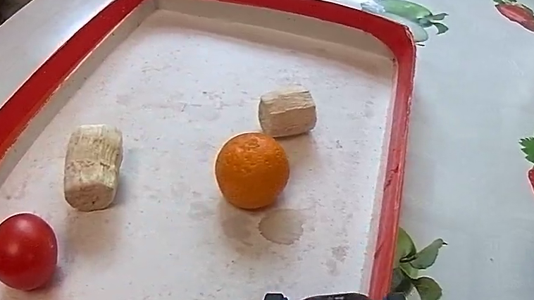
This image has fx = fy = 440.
**Look at the orange located at (250, 169): is the tomato located at (23, 245) to its left or its right in the photo?**
left

**Hey, the place where the tomato located at (23, 245) is: how would the red-rimmed tray located at (274, 32) have to move to get there, in the camera's left/right, up/down and forward/back? [cm]**
8.1 to the left, 13.8 down and 15.9 back

**From this view, does the orange located at (250, 169) appear wider than 5.9 cm? Reply YES or NO.**
NO

**What is the depth of the orange located at (250, 169) relative to the red-rimmed tray located at (274, 32), as seen from the camera: farther or closer?**
closer

